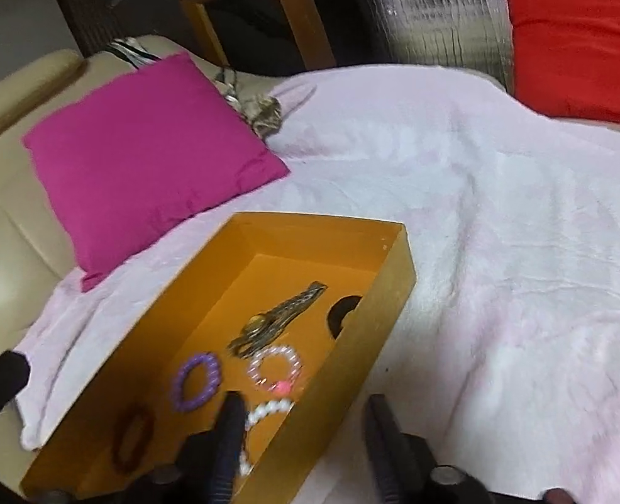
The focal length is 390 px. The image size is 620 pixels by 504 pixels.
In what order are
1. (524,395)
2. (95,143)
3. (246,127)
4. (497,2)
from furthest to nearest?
(497,2) → (246,127) → (95,143) → (524,395)

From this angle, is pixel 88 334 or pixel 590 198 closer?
pixel 590 198

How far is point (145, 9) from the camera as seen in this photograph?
11.467 feet

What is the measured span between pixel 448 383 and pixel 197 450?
0.216m

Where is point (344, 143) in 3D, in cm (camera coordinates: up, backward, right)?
(18.7, -64.9, 5.9)

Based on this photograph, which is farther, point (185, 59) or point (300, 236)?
point (185, 59)

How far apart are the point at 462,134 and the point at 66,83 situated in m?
0.899

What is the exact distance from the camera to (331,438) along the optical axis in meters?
0.248

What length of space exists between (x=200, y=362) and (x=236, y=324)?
52 millimetres

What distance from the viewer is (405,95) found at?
0.622 meters

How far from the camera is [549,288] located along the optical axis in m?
0.278

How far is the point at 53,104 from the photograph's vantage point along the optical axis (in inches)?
29.00

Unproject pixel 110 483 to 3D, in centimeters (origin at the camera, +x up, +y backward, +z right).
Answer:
(-20.1, -26.6, -18.0)

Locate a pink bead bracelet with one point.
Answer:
[274, 367]

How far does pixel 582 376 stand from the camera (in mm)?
211

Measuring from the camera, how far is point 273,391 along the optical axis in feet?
0.951

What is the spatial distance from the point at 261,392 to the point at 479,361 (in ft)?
0.561

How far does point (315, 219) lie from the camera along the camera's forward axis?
0.361 m
